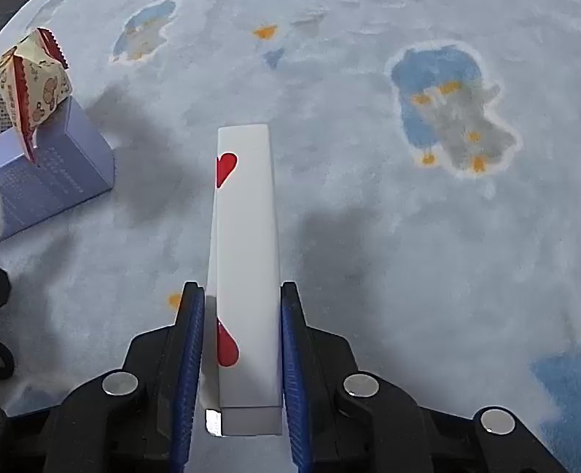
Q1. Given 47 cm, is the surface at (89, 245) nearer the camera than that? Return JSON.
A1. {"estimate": true}

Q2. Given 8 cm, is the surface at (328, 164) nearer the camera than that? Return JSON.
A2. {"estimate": false}

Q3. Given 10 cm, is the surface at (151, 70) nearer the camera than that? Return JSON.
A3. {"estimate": false}

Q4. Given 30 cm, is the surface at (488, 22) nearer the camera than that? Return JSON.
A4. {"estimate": true}

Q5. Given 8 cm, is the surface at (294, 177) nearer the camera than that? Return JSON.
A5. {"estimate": false}

